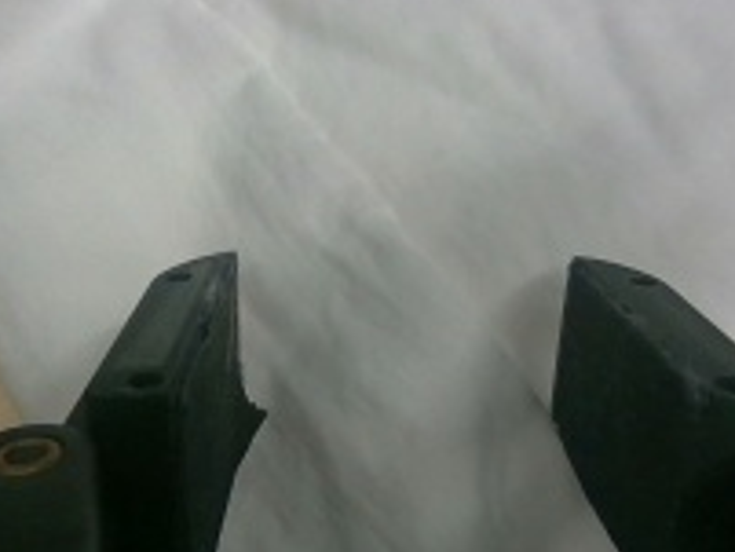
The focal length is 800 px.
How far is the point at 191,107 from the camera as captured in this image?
0.14m

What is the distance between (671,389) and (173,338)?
4.9 cm

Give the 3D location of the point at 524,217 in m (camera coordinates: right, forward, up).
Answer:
(0.025, 0.129, 0.009)

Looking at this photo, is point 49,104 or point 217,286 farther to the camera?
point 49,104

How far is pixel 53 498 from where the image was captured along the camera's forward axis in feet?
0.21

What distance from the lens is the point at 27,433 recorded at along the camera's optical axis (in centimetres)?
7.1

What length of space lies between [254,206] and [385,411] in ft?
0.14

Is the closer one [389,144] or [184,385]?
[184,385]

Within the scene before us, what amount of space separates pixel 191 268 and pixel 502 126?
2.89 inches

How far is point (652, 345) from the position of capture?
3.21 inches

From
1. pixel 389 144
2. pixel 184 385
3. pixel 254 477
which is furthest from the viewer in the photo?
pixel 389 144

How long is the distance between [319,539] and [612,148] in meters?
0.09

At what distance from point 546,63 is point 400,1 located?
0.03m

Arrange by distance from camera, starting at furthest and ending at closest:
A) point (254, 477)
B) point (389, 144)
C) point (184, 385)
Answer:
point (389, 144)
point (254, 477)
point (184, 385)

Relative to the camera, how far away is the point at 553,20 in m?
0.16

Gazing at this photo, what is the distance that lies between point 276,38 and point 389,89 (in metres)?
0.02

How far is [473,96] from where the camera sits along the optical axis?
0.15 metres

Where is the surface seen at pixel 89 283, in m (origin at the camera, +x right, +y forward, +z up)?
(-0.043, 0.121, -0.001)

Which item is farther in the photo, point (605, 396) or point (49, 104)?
point (49, 104)

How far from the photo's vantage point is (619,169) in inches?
5.76

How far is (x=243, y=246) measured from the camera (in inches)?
4.92

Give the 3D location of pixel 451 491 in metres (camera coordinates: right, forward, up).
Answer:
(0.010, 0.099, -0.027)

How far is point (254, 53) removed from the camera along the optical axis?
0.489ft
